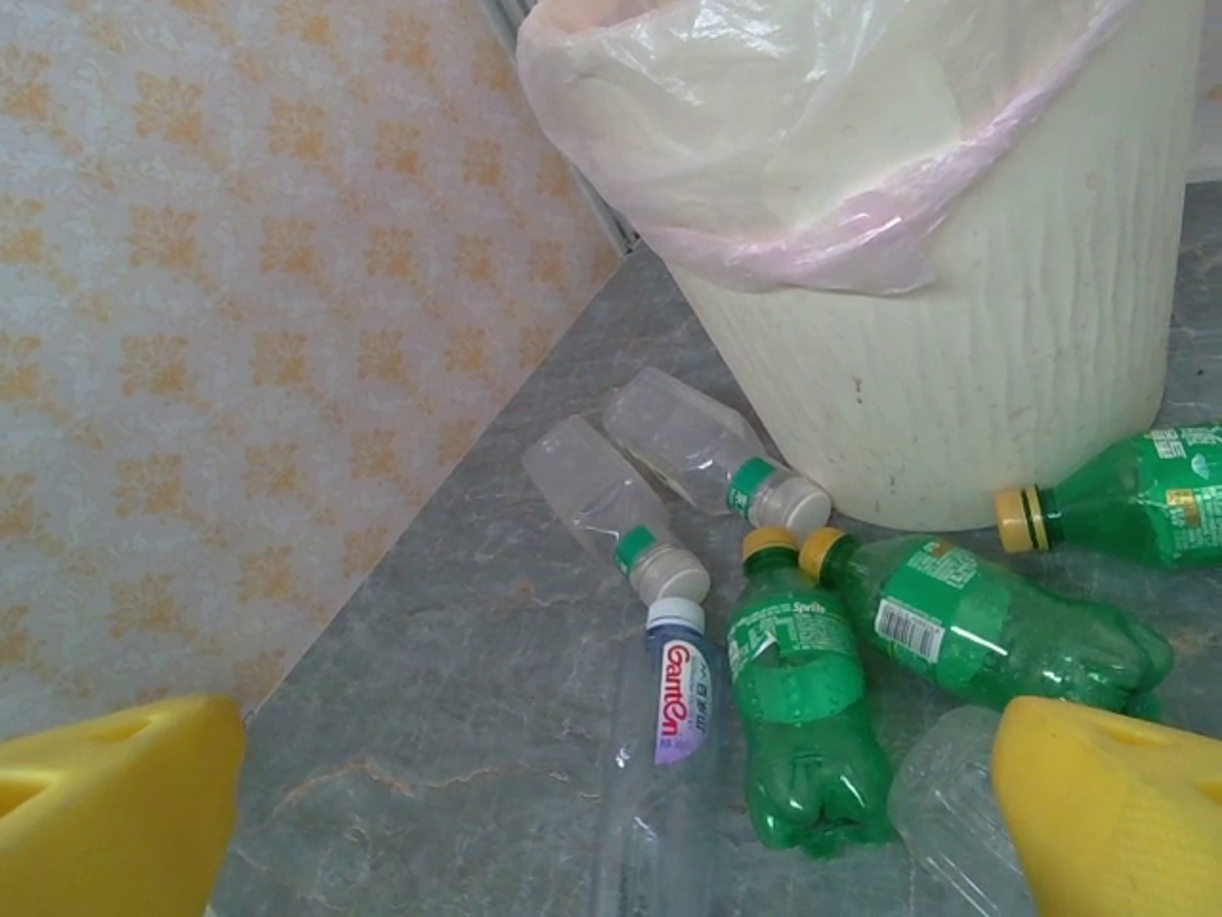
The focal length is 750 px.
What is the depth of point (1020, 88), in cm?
22.8
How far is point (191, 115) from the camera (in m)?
0.558
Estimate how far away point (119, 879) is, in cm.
7.2
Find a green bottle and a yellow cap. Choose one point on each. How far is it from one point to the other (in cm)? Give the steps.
Green bottle: at (816, 763), depth ≈ 30.1 cm
Yellow cap: at (1020, 516), depth ≈ 34.7 cm
Gap across the image ≈ 14.4 cm
Depth gap = 34.7 − 30.1 = 4.6 cm
Distance = √(gap across the image² + depth gap²) = √(14.4² + 4.6²) = 15.1 cm
